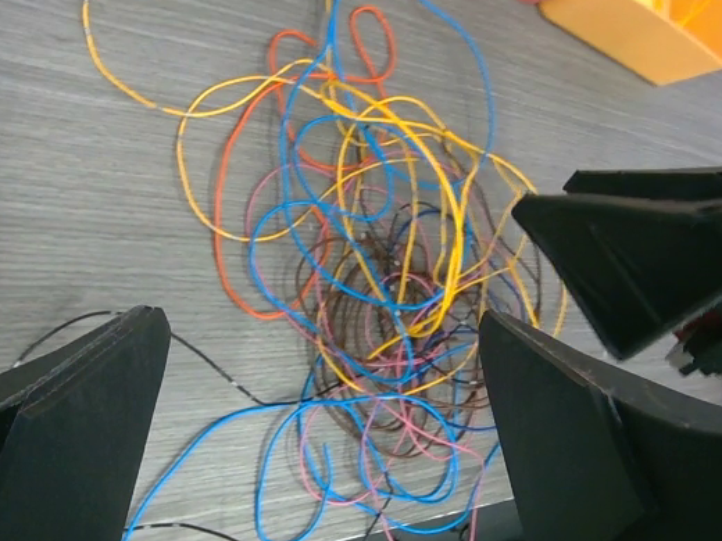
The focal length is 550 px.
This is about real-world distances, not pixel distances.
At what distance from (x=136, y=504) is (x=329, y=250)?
0.513 ft

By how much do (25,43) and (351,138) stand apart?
16.6cm

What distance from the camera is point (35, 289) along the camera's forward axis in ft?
0.731

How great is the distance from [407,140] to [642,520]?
0.931ft

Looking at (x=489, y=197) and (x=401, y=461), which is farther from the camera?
(x=489, y=197)

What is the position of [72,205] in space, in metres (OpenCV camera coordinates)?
(-0.126, -0.028, 0.232)

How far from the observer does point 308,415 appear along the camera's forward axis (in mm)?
294

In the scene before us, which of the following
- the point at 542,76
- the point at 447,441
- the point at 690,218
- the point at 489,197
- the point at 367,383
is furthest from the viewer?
the point at 542,76

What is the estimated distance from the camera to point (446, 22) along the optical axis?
1.185ft

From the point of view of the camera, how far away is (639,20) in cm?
40.5

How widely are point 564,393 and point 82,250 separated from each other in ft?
0.689

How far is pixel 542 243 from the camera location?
0.245 m

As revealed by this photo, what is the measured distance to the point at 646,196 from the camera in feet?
0.874

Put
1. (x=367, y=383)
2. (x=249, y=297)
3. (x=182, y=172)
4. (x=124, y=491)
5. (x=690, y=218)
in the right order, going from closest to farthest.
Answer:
(x=124, y=491) → (x=690, y=218) → (x=182, y=172) → (x=249, y=297) → (x=367, y=383)

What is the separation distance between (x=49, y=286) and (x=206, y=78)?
12.5 centimetres

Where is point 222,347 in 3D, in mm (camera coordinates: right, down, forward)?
(-69, 38, 268)

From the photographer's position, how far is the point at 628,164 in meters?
0.475

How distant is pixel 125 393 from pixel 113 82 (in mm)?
179

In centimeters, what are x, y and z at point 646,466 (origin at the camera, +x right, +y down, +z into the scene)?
(3.9, 2.7, 7.6)

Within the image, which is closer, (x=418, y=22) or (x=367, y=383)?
(x=367, y=383)

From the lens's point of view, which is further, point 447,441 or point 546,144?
point 546,144

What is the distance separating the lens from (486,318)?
150mm

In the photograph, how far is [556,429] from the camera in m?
0.104
